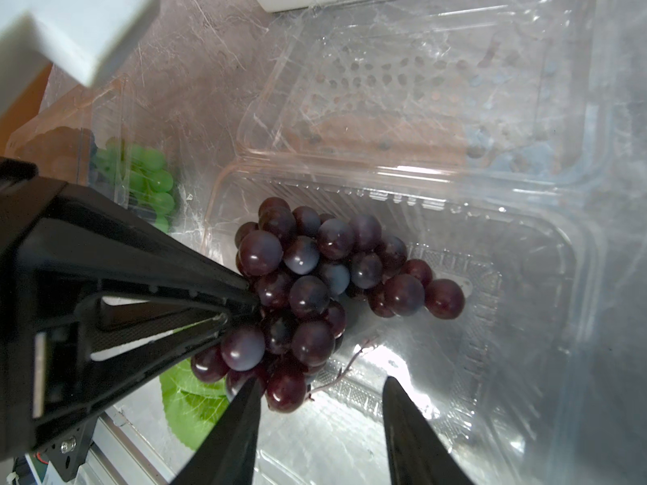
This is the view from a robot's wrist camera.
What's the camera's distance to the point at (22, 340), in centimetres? Estimated at 7.0cm.
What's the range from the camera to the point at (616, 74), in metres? That's 0.133m.
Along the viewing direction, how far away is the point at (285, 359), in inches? About 5.1in.
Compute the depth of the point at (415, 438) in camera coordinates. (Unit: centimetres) Close to 6.8cm.
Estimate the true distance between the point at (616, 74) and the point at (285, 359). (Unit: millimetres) They're about 207mm apart.
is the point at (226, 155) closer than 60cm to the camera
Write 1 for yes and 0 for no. 1
